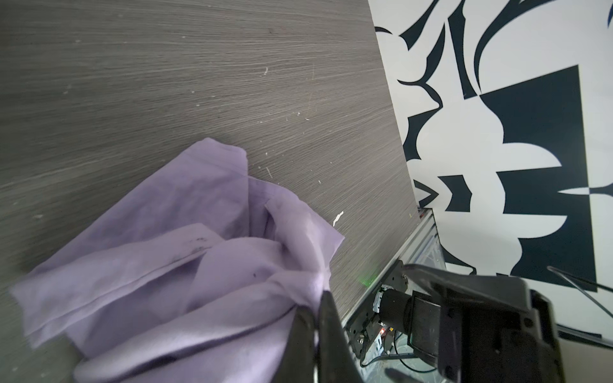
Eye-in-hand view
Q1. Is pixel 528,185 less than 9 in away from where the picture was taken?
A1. no

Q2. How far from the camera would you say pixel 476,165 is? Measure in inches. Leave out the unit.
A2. 20.0

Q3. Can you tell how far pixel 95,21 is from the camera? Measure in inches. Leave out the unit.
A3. 7.7

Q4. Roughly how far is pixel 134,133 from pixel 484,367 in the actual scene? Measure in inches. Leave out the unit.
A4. 13.7

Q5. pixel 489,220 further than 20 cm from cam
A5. yes

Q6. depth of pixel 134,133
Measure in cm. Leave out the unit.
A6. 21.0

